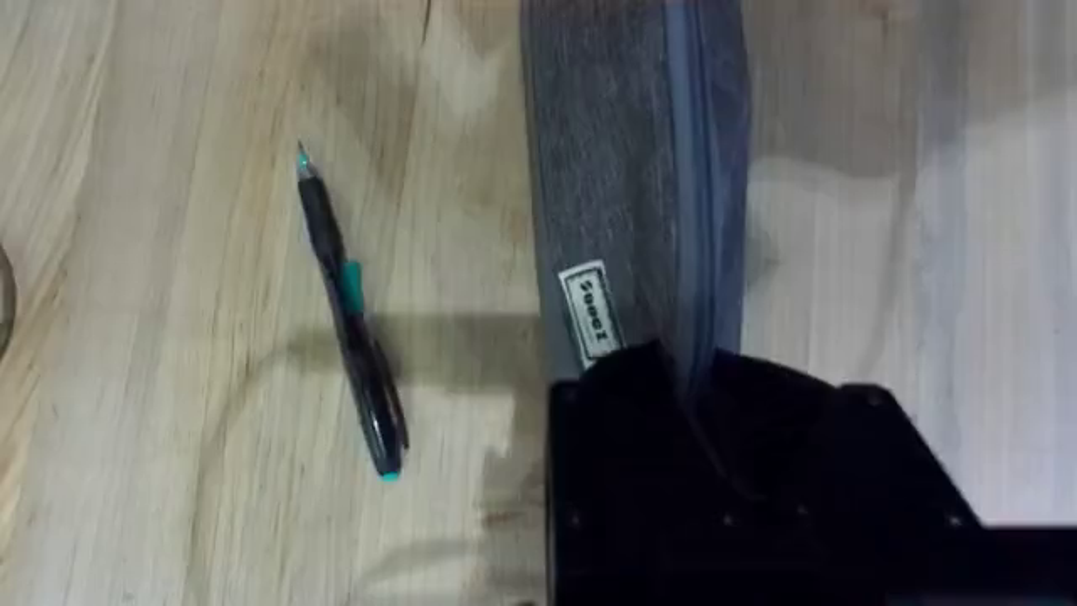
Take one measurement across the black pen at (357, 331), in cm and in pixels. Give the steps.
Real size ≈ 14.1 cm
Endpoints: (309, 157), (397, 475)
Apparent size = √((397 − 309)² + (475 − 157)²) = 330 px
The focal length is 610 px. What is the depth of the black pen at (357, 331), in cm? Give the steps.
Depth = focal length × real size / apparent size = 610 × 14.1 / 330 = 26.1 cm
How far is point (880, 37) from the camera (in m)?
0.285
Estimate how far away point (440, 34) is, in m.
0.278
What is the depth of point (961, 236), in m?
0.274
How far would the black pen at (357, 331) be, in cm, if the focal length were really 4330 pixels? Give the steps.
Depth = focal length × real size / apparent size = 4330 × 14.1 / 330 = 185.0 cm
